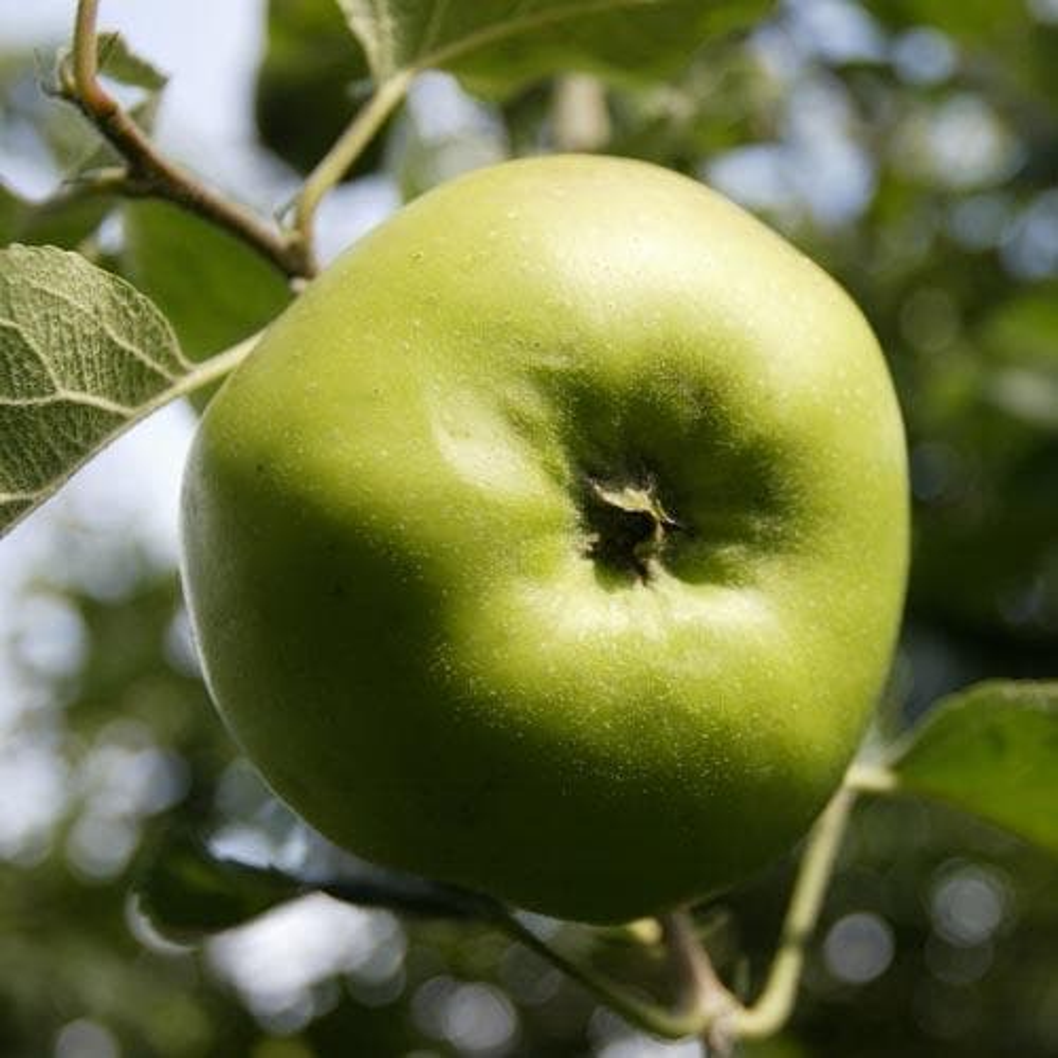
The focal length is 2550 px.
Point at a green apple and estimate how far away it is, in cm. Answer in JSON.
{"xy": [553, 538], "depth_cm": 27.2}
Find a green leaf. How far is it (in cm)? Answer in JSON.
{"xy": [252, 889], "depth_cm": 33.4}
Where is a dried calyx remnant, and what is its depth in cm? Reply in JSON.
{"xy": [627, 525], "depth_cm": 27.8}
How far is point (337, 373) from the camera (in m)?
0.27
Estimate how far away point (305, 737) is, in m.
0.27
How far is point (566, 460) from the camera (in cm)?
27.5
